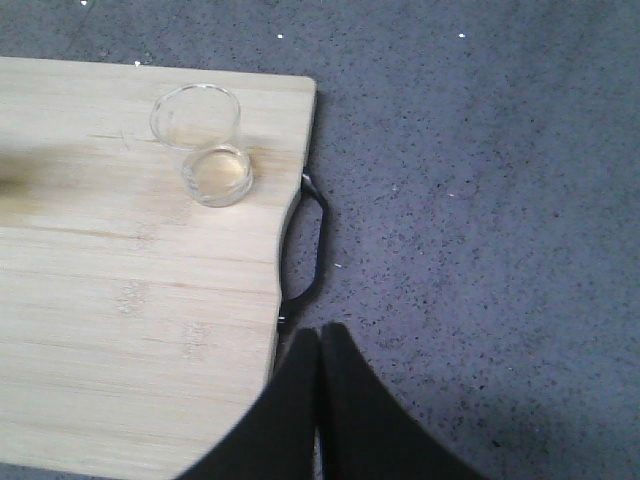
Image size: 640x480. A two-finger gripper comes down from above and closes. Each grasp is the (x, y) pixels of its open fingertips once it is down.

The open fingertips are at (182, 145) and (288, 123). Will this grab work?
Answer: No

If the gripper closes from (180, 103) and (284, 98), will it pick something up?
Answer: No

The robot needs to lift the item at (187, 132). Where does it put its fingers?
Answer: [[147, 165], [264, 128]]

